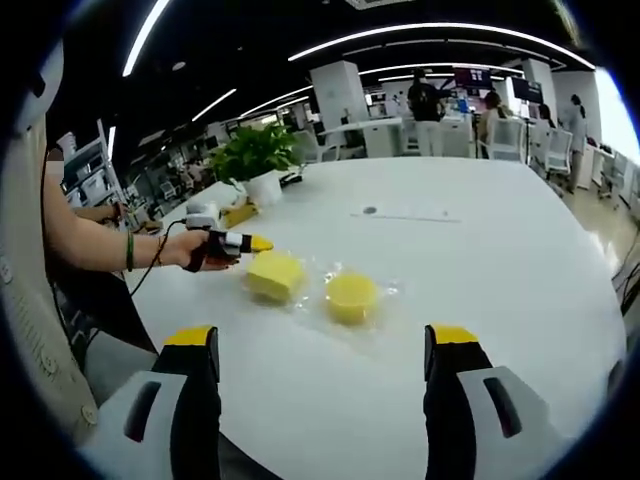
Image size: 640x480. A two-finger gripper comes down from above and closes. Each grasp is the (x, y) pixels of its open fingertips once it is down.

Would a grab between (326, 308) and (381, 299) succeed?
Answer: Yes

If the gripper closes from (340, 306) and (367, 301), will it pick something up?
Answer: No

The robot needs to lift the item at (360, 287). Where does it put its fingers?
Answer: [[325, 306], [379, 293]]

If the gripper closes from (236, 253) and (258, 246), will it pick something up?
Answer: Yes

